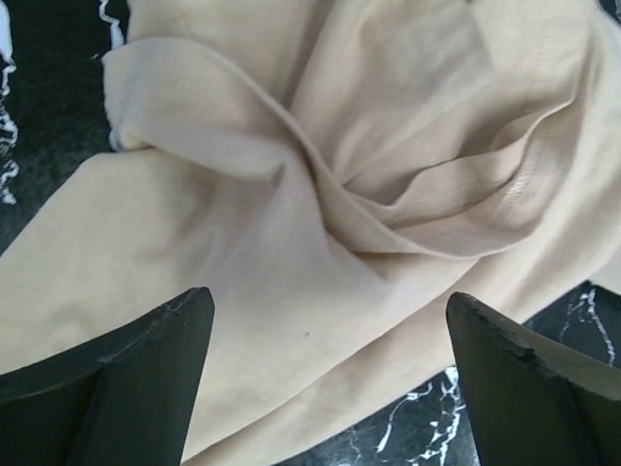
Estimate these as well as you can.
- In terms of depth, which comes first from the camera: the surface at x=172, y=375 or the surface at x=597, y=198?
= surface at x=172, y=375
- In terms of depth, which comes first from the camera: the surface at x=147, y=294 or the surface at x=60, y=387?
= surface at x=60, y=387
- Give me the range from the camera to the surface at x=114, y=34. I need it in inches. Just the number.
= 8.1
- If you measured straight from the surface at x=377, y=308 to the surface at x=114, y=34 with a ruler, what would you get, in inches? Just the number.
= 6.3
